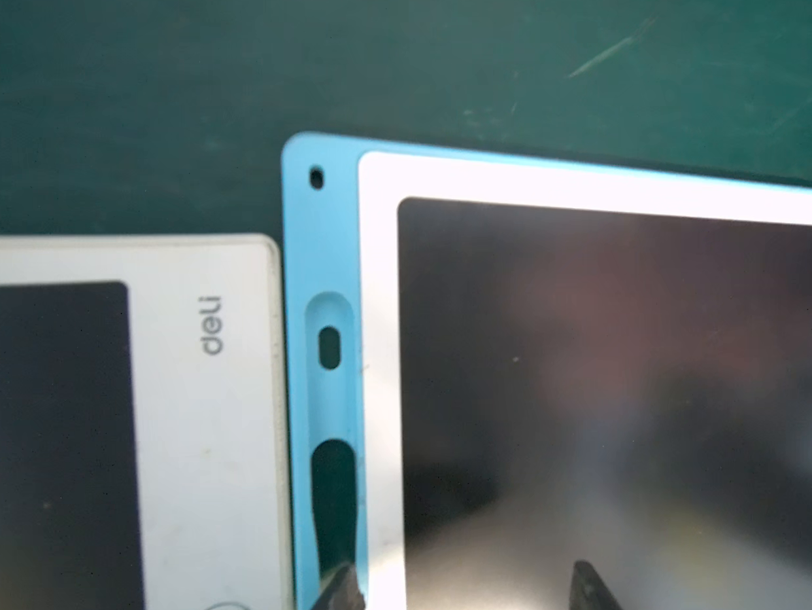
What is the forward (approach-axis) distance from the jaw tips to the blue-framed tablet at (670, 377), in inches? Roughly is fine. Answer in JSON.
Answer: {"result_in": 2}
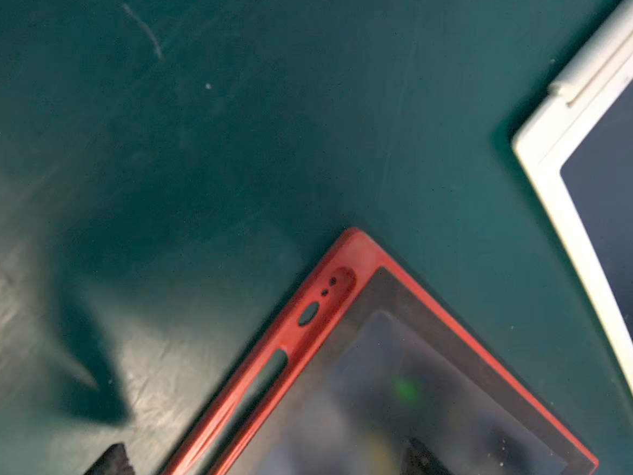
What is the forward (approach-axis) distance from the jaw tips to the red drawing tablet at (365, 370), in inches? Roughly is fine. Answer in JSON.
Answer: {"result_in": 1}
